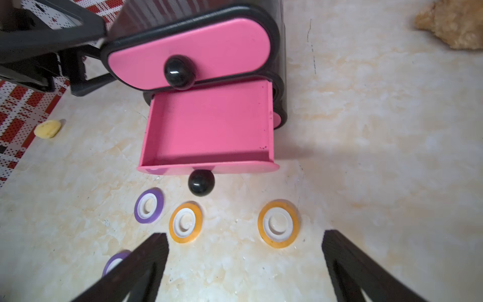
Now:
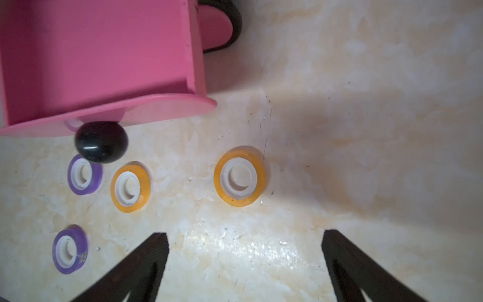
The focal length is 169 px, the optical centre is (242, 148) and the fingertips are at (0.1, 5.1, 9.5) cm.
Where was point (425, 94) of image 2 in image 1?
[415, 178]
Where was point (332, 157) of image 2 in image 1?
[351, 216]
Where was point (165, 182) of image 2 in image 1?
[215, 221]
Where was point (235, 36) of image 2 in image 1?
[280, 125]
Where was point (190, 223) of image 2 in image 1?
[232, 259]
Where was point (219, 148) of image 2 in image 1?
[262, 199]
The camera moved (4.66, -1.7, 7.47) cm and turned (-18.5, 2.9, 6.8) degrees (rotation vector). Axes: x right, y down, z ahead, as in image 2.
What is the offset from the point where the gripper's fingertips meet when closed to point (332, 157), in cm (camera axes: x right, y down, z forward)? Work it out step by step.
Same point in image 1: (351, 216)
Lens distortion: small, but non-square pixels can throw off triangulation
Estimated depth: about 16.3 cm
Right of the camera = (x - centre x) * depth / focal length = (332 - 242) * 16.3 / 169 = 8.7 cm
Down from the camera = (y - centre y) * depth / focal length = (157 - 148) * 16.3 / 169 = 0.9 cm
From the fingertips = (right, down, depth) - fingertips = (8.7, 0.9, 16.3) - (0.1, 5.1, 9.5) = (8.6, -4.2, 6.8) cm
Between the fingers? no
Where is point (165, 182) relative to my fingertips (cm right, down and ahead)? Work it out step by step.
Same point in image 1: (215, 221)
Lens distortion: small
Without the rotation = (215, 221) rotated by (18.5, -2.9, -6.8) degrees = (214, 166)
Parallax in x = 214 - 165 = 49 px
Pixels from centre = 214 - 242 = -28 px
Depth = (focal length * move right - pixels from centre * move ahead) / parallax = (169 * 4.66 - (-28) * 7.47) / 49 = (787.54 - (-209.16)) / 49 = 996.7 / 49 = 20.3 cm
Right of the camera: about -9.3 cm
Down from the camera: about 3.8 cm
From the fingertips = (right, down, depth) - fingertips = (-9.3, 3.8, 20.3) - (0.1, 5.1, 9.5) = (-9.4, -1.3, 10.8) cm
Between the fingers? no
